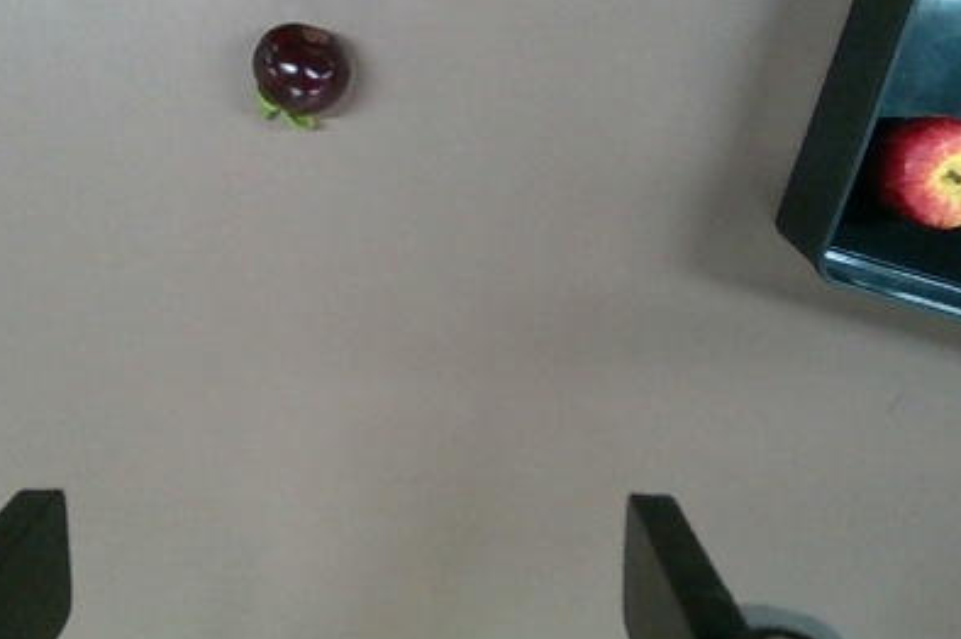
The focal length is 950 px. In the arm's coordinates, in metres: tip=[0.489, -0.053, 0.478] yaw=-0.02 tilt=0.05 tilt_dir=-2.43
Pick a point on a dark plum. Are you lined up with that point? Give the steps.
Dark plum: at (301, 69)
Going straight down, the gripper lands at: (417, 191)
Gap right in the picture ~ -0.069 m
Gap up in the picture ~ 0.084 m
Picture right, in the arm's axes = (cos(yaw), sin(yaw)) = (cos(-0.02), sin(-0.02)) = (1.000, -0.020)
Picture up, in the arm's axes = (-sin(yaw), cos(yaw)) = (0.020, 1.000)
Move = gap right * picture right + gap up * picture up = -0.069 * (1.000, -0.020) + 0.084 * (0.020, 1.000) = (-0.067, 0.085) m
Target = tip + move = (0.489, -0.053) + (-0.067, 0.085) = (0.422, 0.032) m
Distance to move = sqrt((-0.067)**2 + 0.085**2) = 0.108 m
Lined up (within 0.02 m)? 0.108 >= 0.02, so no
